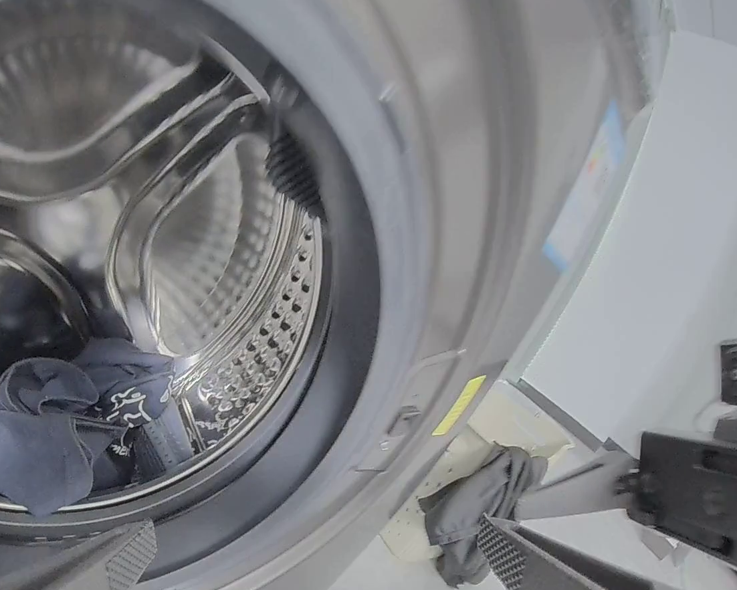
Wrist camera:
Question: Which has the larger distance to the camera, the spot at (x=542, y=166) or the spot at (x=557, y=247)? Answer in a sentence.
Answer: The spot at (x=557, y=247) is the more distant one.

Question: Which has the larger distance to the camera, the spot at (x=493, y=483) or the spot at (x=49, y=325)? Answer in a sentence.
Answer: The spot at (x=493, y=483) is the more distant one.

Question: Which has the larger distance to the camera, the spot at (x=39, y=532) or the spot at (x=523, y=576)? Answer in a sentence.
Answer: The spot at (x=39, y=532) is the more distant one.

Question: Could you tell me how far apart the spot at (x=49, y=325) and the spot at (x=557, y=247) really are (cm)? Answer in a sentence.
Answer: My estimate is 47.4cm.

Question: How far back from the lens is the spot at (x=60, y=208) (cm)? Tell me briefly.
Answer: Estimated at 24.6cm.

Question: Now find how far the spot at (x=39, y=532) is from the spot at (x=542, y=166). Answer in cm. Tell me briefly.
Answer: Around 37.6cm.

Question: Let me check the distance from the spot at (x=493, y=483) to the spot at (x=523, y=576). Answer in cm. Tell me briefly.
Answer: approx 50.4cm

